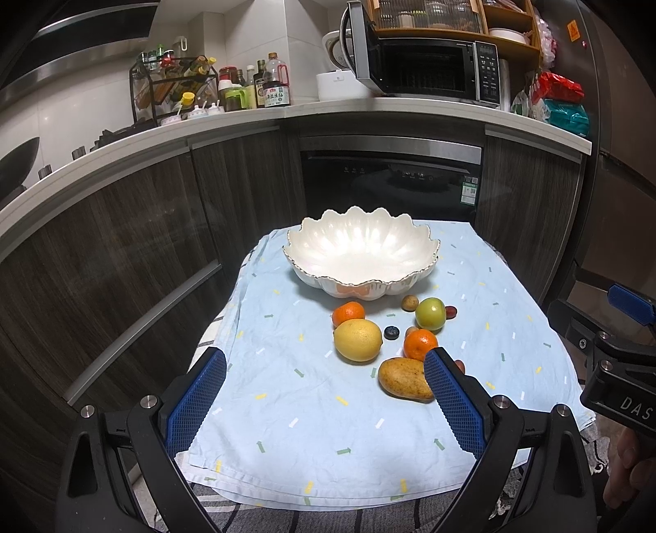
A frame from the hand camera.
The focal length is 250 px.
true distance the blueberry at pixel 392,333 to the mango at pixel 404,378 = 9.1cm
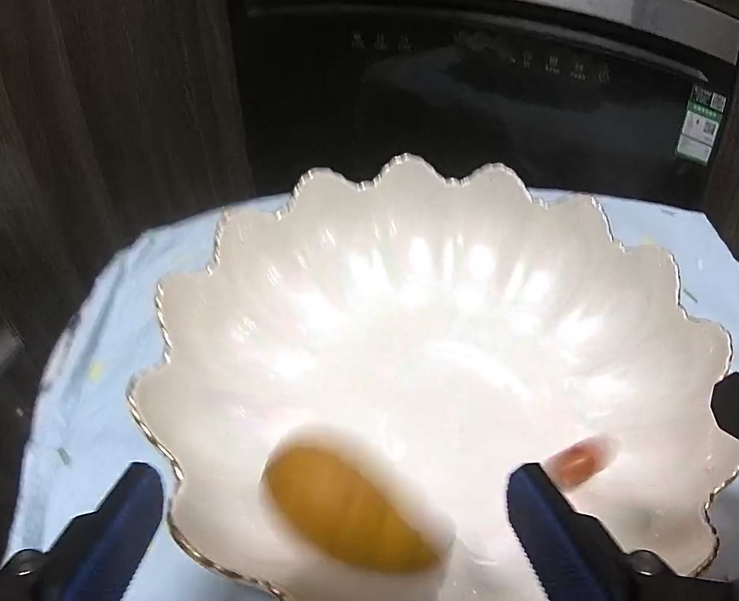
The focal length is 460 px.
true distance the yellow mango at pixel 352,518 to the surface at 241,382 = 9.3cm
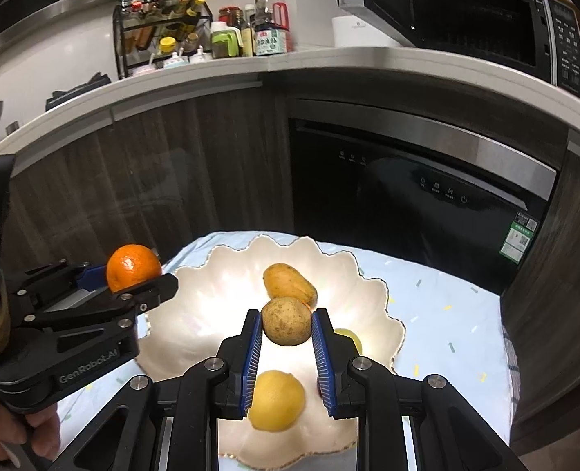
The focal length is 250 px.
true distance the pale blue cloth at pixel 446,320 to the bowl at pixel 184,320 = 34.8cm
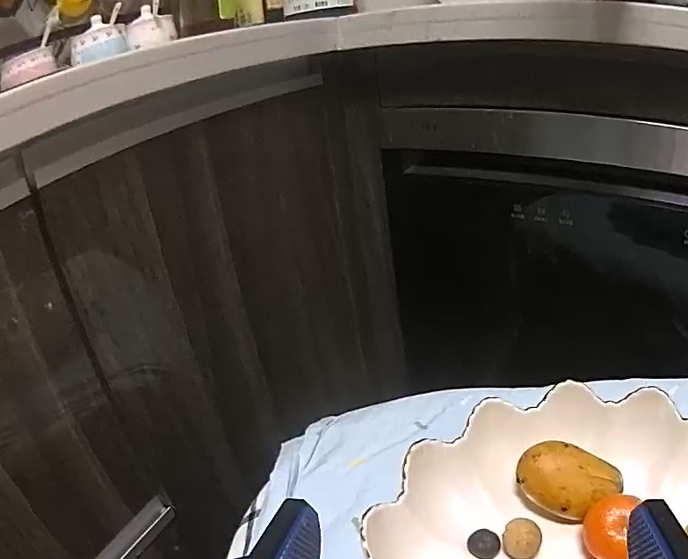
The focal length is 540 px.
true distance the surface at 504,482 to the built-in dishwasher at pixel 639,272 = 30.7cm
